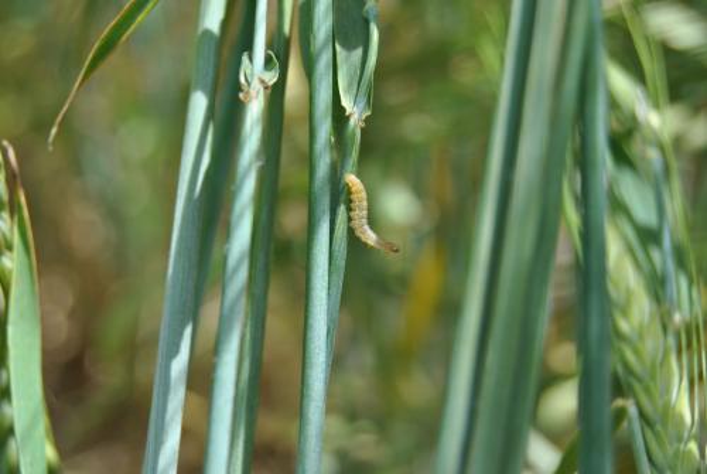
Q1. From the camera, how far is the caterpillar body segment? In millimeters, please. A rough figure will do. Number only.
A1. 234

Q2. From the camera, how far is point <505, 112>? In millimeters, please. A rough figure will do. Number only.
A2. 211

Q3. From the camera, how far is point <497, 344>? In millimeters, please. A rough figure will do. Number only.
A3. 205

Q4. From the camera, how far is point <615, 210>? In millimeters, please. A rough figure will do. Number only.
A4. 286

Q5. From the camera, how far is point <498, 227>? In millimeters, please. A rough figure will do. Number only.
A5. 211

